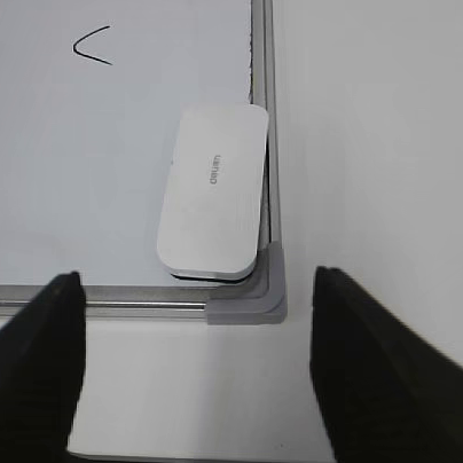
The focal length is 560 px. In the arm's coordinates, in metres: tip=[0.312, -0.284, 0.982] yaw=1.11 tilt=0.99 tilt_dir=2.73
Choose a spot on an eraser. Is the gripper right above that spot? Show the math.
Eraser: pixel (212, 190)
Going straight down, the gripper lands at: (218, 450)
Error right in the image: about 0.002 m
Error up in the image: about 0.140 m
Image right, in the arm's axes = (cos(yaw), sin(yaw)) = (cos(1.11), sin(1.11)) = (0.445, 0.896)
Image up, in the arm's axes = (-sin(yaw), cos(yaw)) = (-0.896, 0.445)
Move = error right * image right + error up * image up = 0.002 * (0.445, 0.896) + 0.140 * (-0.896, 0.445) = (-0.125, 0.064) m
Target = tip + move = (0.312, -0.284) + (-0.125, 0.064) = (0.187, -0.220) m
Distance to move = sqrt((-0.125)^2 + 0.064^2) = 0.140 m
Lined up (within 0.02 m)? 0.140 >= 0.02, so no
